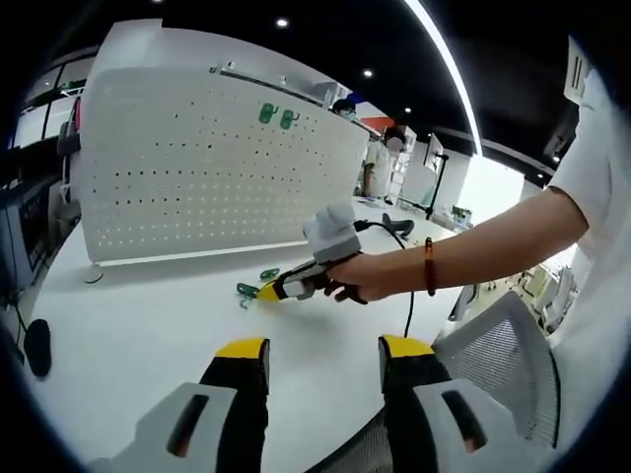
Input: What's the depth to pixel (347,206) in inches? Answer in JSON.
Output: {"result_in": 10.5}
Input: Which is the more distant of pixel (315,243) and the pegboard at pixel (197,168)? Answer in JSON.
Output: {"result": "pegboard at pixel (197,168)"}
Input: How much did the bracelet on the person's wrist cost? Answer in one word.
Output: Unknown
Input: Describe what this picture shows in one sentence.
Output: A person's arm reaches over a white table with a handheld gripper near some small green objects, in front of a white board full of holes, with two yellow-tipped gripper fingers in the foreground.
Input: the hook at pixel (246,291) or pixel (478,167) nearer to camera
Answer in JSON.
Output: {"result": "hook at pixel (246,291)"}
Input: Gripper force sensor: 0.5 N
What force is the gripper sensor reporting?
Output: The gripper force sensor reports 0.5 N.
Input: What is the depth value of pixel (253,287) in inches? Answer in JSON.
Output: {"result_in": 13.4}
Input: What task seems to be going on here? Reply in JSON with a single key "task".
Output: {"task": "picking up small green hooks from the table with a handheld gripper, perhaps to hang them on the pegboard"}
